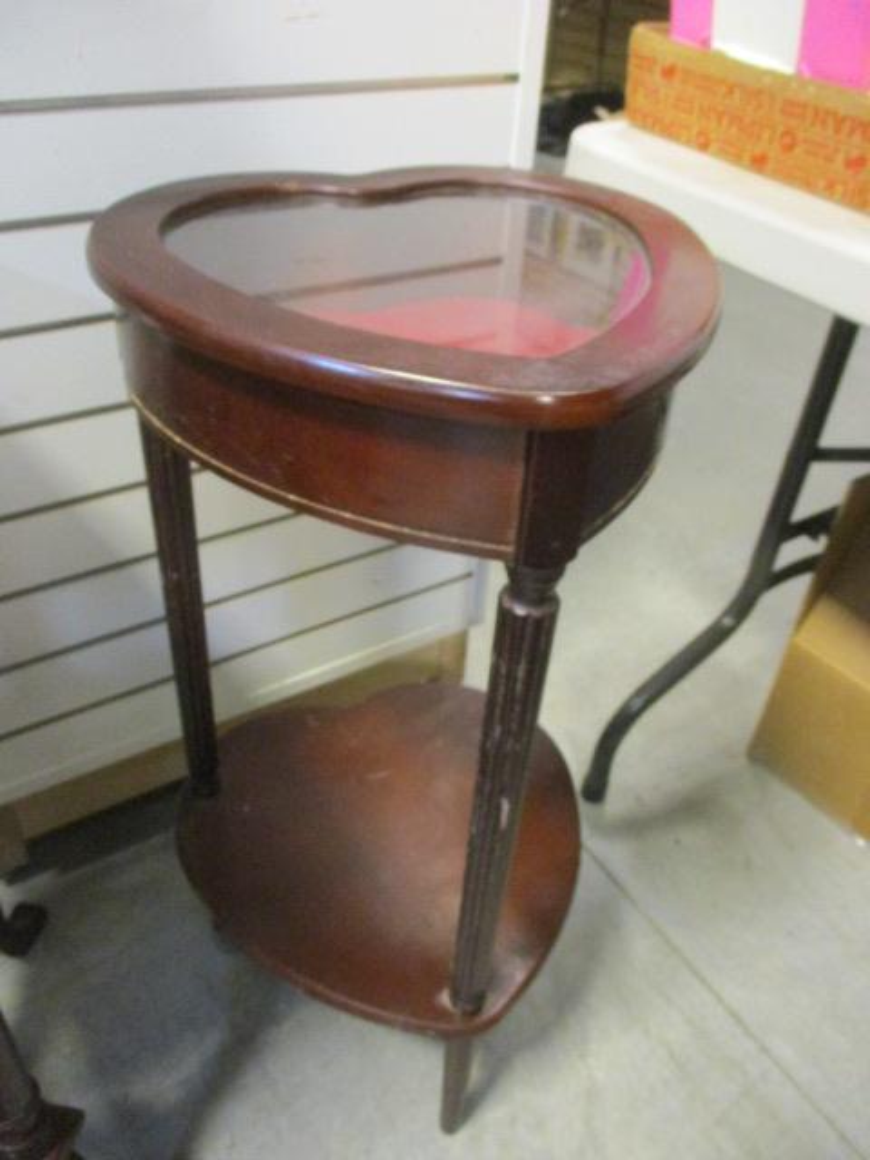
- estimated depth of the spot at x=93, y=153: 1.15 m.
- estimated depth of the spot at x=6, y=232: 1.15 m.
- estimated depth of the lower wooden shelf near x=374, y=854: 1.28 m.
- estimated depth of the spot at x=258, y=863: 1.27 m.
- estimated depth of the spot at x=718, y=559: 1.96 m.
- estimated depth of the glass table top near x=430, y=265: 1.08 m.
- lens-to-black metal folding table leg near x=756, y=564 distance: 1.54 m.
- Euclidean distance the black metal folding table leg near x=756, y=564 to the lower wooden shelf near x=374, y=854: 0.52 m.
